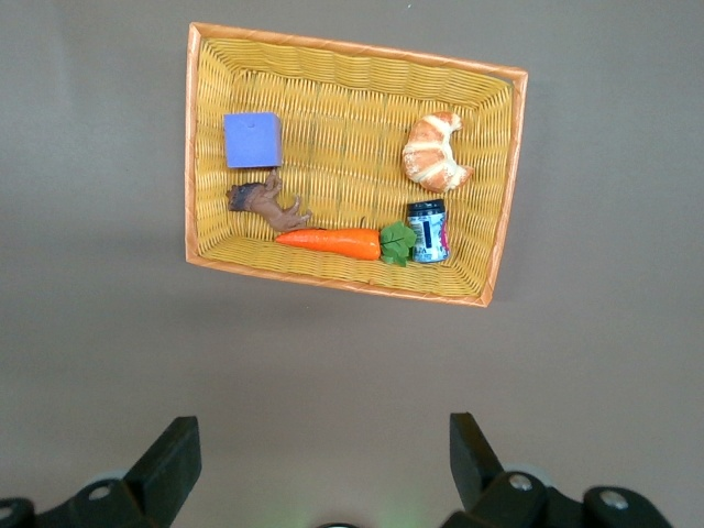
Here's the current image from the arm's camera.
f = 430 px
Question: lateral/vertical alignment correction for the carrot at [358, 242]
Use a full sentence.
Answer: The in-plane displacement between the gripper axis and the carrot at [358, 242] amounts to 1.9 cm to the right and 4.4 cm up.

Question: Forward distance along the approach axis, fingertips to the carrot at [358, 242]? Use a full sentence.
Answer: Along where the gripper points, the separation between its tips and the carrot at [358, 242] is 39.2 cm.

